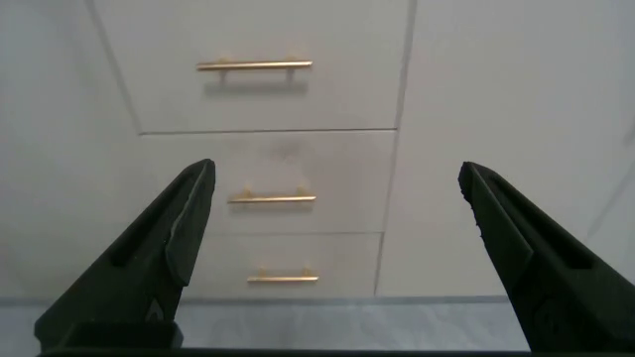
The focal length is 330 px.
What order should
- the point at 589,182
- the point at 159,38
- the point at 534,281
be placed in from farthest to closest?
the point at 589,182, the point at 159,38, the point at 534,281

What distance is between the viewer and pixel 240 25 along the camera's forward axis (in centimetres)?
39.5

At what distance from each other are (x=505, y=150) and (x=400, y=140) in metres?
0.171

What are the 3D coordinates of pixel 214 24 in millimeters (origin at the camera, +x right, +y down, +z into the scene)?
(-124, -188, 394)

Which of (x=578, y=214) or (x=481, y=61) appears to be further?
(x=578, y=214)

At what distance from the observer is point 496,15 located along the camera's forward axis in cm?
38.5

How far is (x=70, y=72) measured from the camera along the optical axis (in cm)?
43.6

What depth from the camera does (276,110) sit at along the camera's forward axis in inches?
18.53

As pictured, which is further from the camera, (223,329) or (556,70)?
(223,329)

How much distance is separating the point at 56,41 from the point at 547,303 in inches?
21.62

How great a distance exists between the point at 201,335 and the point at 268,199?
0.410 meters

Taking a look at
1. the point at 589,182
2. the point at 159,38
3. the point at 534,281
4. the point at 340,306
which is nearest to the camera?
the point at 534,281

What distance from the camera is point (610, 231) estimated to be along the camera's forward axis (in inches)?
25.39

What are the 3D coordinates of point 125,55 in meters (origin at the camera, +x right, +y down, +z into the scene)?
(-0.248, -0.160, 0.420)

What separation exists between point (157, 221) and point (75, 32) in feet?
1.437

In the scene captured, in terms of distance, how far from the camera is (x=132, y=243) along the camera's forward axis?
0.304ft

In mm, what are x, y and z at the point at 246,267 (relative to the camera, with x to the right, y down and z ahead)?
(-154, 198, 716)

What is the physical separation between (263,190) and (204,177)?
0.446 meters

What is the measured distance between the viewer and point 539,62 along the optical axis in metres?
0.421

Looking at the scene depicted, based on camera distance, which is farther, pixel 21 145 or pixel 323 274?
pixel 323 274

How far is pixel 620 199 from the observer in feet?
1.926

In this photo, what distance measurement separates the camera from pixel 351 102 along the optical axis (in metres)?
0.461

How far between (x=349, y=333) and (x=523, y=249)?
724 millimetres
